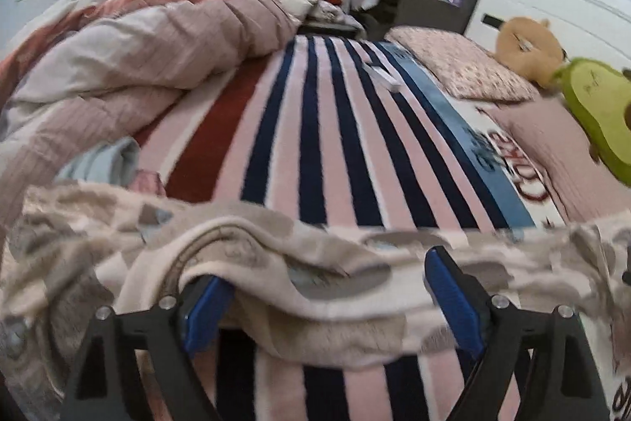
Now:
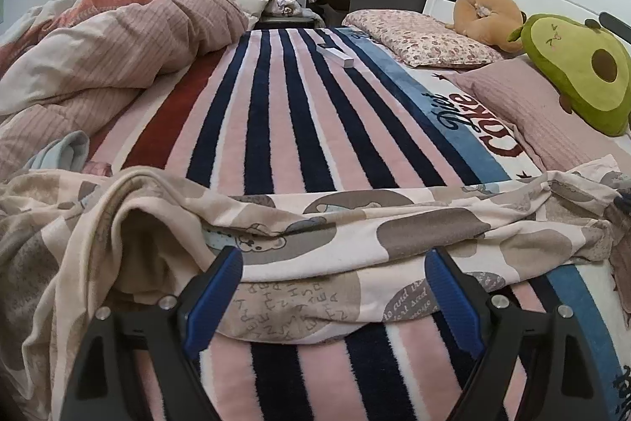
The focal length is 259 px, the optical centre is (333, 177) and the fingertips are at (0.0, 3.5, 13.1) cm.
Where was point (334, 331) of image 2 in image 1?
[378, 360]
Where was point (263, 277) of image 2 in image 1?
[331, 314]
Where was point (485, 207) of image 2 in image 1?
[514, 260]
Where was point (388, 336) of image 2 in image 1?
[418, 364]
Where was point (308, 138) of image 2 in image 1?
[358, 169]
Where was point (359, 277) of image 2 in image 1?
[406, 317]
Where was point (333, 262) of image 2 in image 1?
[389, 304]
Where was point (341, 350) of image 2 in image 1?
[381, 376]
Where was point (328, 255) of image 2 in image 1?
[385, 297]
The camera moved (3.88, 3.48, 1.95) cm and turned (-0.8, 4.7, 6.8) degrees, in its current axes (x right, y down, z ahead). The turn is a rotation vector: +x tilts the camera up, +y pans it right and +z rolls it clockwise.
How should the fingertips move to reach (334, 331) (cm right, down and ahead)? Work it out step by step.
Same point in image 1: (378, 360)
Lens distortion: too large to triangulate
Depth ≈ 15.5 cm
Right of the camera ≈ 0.1 cm
Down from the camera ≈ 10.5 cm
Offset = (right, down, depth) − fingertips = (0.1, 10.5, 15.5) − (0.0, 3.5, 13.1) = (0.1, 7.0, 2.4) cm
Between the fingers? no
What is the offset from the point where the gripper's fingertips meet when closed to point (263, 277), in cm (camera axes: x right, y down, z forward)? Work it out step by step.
Same point in image 1: (331, 314)
Lens distortion: too large to triangulate
Depth ≈ 15.6 cm
Right of the camera ≈ -4.6 cm
Down from the camera ≈ 6.5 cm
Offset = (right, down, depth) − fingertips = (-4.6, 6.5, 15.6) − (0.0, 3.5, 13.1) = (-4.6, 3.0, 2.5) cm
Between the fingers? no
